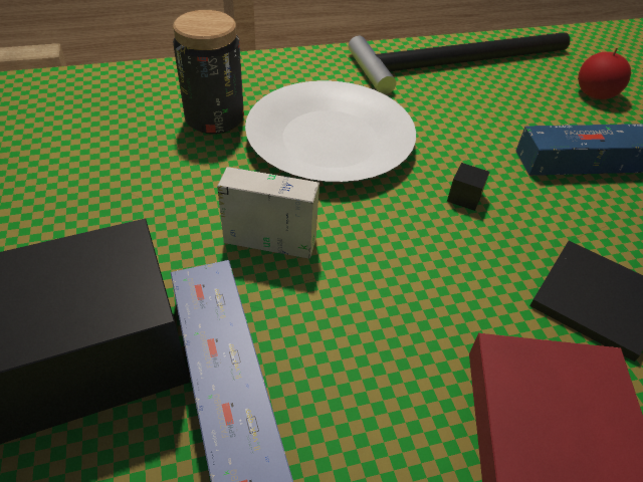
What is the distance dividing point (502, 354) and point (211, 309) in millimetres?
223

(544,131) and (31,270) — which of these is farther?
(544,131)

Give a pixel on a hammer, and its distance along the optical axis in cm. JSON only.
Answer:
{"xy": [446, 55], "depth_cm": 75.6}

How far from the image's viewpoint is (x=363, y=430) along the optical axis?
403 millimetres

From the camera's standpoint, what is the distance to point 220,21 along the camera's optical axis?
577mm

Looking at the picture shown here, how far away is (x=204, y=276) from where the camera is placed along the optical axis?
0.446m

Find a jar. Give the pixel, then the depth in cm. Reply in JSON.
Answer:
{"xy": [209, 70], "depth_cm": 57.6}

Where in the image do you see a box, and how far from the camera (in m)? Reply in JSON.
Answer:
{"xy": [268, 212], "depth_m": 0.481}

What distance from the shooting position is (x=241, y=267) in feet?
1.653

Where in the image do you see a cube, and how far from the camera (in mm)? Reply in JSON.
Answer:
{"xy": [467, 186], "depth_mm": 555}

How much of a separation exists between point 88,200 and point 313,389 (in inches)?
11.99

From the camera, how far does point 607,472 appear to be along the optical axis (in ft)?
1.175

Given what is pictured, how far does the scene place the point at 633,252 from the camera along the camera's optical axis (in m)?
0.541

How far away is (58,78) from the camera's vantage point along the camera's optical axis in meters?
0.704

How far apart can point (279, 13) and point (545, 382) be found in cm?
215.1

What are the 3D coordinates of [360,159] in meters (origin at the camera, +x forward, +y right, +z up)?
(0.615, 0.043, 0.091)

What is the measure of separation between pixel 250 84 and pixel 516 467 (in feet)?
1.793

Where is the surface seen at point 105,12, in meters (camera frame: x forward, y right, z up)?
(2.190, -0.854, 0.906)

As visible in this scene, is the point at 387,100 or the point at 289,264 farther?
the point at 387,100

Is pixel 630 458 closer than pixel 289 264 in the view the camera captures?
Yes

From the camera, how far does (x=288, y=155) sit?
610 mm
